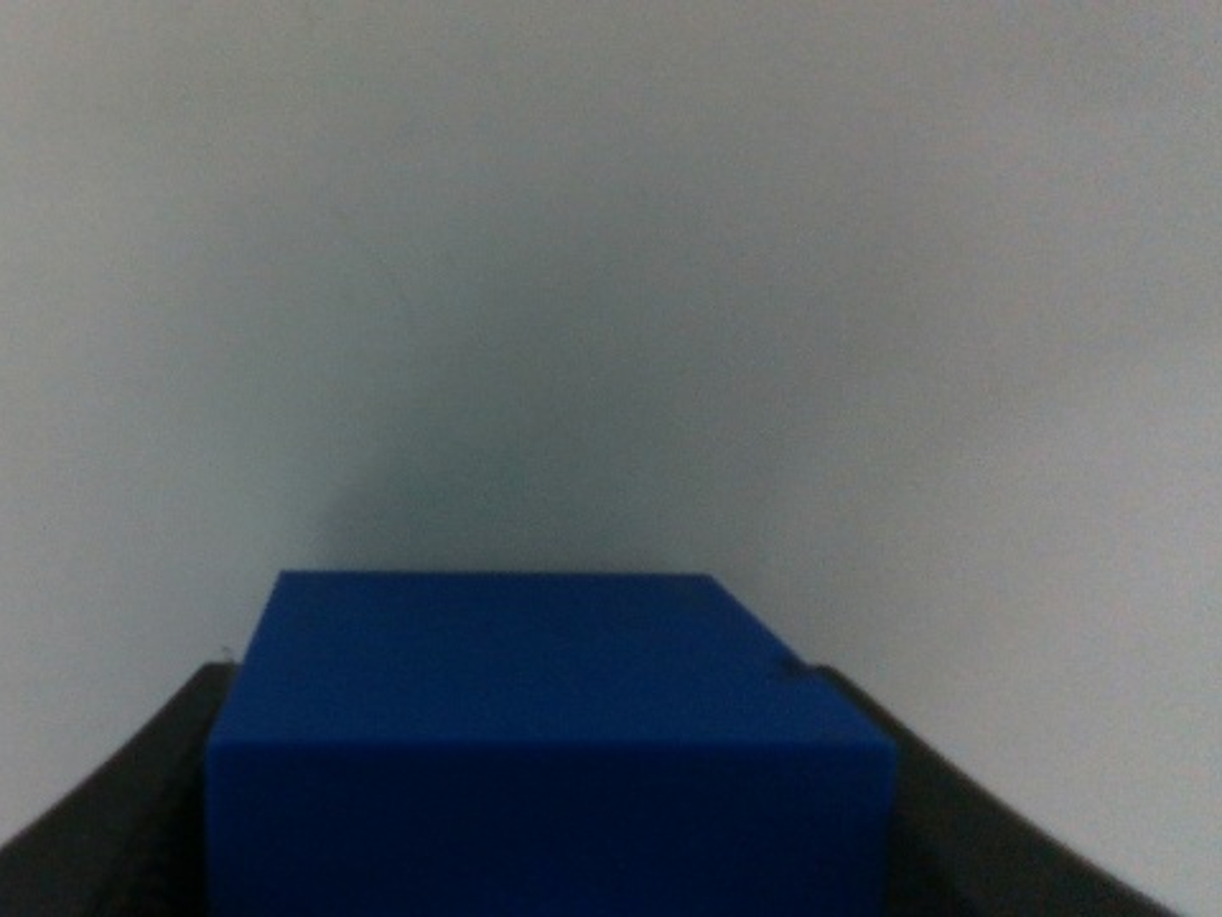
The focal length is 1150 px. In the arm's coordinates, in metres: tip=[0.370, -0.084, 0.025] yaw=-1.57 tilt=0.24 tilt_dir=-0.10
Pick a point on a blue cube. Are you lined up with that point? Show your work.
Blue cube: at (543, 739)
Where the gripper would land: (512, 763)
Offset right in the image ≈ 0.001 m
Offset up in the image ≈ 0.010 m
Image right, in the arm's axes = (cos(yaw), sin(yaw)) = (cos(-1.57), sin(-1.57)) = (0.001, -1.000)
Image up, in the arm's axes = (-sin(yaw), cos(yaw)) = (1.000, 0.001)
Move = offset right × image right + offset up × image up = 0.001 × (0.001, -1.000) + 0.010 × (1.000, 0.001) = (0.010, -0.001) m
Target = tip + move = (0.370, -0.084) + (0.010, -0.001) = (0.380, -0.085) m
Distance to move = √(0.010² + (-0.001)²) = 0.010 m
Lined up (within 0.02 m)? 0.010 < 0.02, so yes
